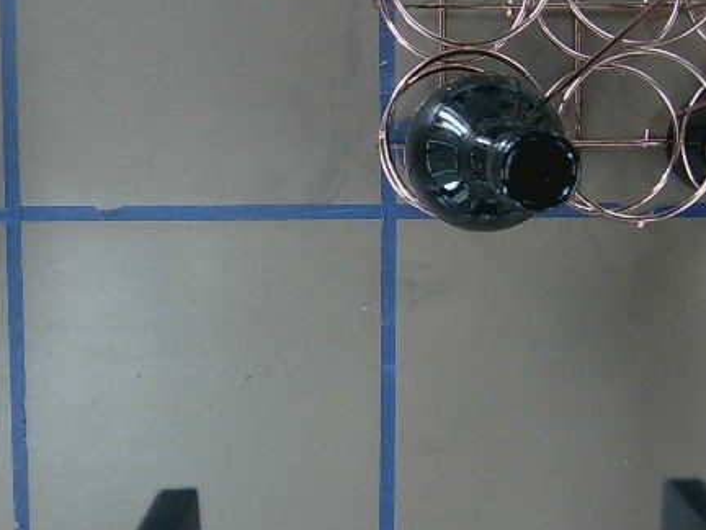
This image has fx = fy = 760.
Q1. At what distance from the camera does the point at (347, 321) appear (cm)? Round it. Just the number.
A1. 50

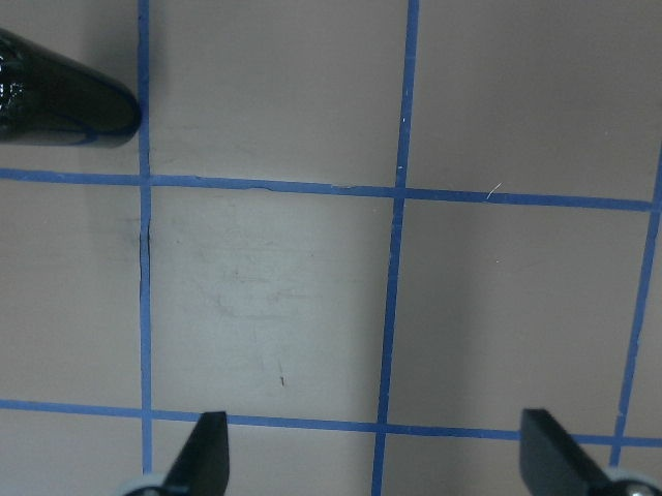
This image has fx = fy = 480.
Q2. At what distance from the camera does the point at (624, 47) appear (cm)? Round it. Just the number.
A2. 43

